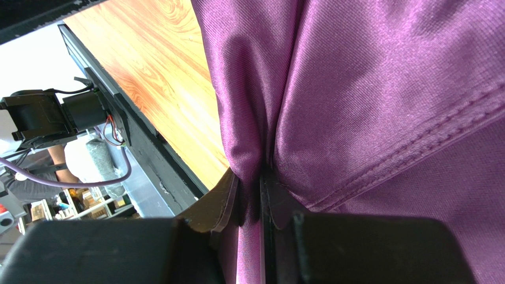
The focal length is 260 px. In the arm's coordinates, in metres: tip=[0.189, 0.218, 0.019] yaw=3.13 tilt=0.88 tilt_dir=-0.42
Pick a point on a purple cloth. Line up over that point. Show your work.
Purple cloth: pixel (358, 82)
Spot straight below the gripper: (262, 162)
Offset right in the picture ≈ 0.049 m
Offset up in the picture ≈ 0.065 m
Picture right, in the arm's axes = (cos(yaw), sin(yaw)) = (cos(3.13), sin(3.13)) = (-1.000, 0.012)
Picture up, in the arm's axes = (-sin(yaw), cos(yaw)) = (-0.012, -1.000)
Move = offset right × picture right + offset up × picture up = 0.049 × (-1.000, 0.012) + 0.065 × (-0.012, -1.000) = (-0.050, -0.064) m
Target = tip + move = (0.189, 0.218) + (-0.050, -0.064) = (0.139, 0.154) m
Distance to move = √((-0.050)² + (-0.064)²) = 0.081 m
Lined up to begin with (within 0.02 m)? 0.081 ≥ 0.02, so no
